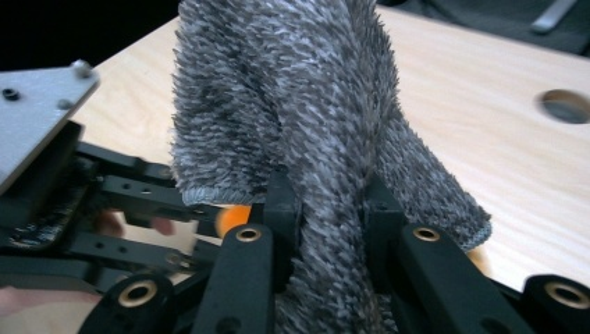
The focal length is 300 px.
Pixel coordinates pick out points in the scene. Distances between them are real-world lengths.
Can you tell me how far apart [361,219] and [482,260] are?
19.4 centimetres

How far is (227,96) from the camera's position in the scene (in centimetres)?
9.2

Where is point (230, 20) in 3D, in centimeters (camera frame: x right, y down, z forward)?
(-1.8, -4.0, 8.3)

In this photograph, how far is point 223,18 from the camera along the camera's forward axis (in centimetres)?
8.3

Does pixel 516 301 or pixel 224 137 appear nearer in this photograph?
pixel 516 301

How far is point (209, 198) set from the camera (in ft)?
0.335

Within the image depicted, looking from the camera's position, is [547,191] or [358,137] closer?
[358,137]

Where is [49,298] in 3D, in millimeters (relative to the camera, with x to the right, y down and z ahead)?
(-107, 57, 131)

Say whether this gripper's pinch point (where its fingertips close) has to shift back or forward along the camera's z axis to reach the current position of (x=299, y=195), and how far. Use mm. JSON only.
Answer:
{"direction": "back", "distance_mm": 33}

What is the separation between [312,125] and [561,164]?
0.935 ft

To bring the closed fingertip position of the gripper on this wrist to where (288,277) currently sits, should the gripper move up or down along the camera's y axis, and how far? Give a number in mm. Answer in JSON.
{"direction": "down", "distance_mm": 22}

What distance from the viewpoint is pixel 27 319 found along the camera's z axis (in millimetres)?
237

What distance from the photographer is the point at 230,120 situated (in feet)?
0.313

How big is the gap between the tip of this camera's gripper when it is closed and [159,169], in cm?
10.5

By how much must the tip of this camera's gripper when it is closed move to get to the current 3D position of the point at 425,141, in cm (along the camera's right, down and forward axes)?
(11.5, -3.1, 17.3)

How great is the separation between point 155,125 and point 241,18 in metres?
0.297

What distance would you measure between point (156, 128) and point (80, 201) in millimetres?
212

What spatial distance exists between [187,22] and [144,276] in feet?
0.226

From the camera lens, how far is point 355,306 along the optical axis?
0.075 meters

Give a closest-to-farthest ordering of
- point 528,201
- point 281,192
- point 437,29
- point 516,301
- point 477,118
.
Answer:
point 516,301, point 281,192, point 528,201, point 477,118, point 437,29

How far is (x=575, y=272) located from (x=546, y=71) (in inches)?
8.57

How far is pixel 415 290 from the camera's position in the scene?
6.5cm

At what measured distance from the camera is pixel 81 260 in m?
0.130

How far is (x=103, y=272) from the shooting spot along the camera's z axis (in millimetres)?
133

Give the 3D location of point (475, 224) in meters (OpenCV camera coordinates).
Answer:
(0.058, 0.019, 0.097)

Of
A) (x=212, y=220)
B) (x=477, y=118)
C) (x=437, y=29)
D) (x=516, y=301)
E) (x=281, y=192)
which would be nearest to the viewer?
(x=516, y=301)
